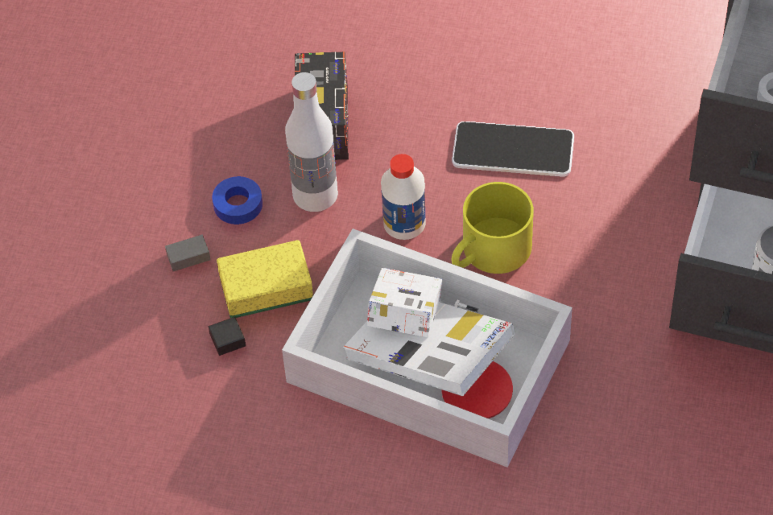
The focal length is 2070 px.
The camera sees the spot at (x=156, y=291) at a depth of 2.68 meters.
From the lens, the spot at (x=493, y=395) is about 2.56 meters away.
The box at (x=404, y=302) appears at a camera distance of 2.55 meters.
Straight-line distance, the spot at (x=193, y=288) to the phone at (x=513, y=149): 0.47 meters.
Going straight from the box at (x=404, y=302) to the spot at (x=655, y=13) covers 0.66 meters.
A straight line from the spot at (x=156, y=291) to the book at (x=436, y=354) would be 0.40 meters long.
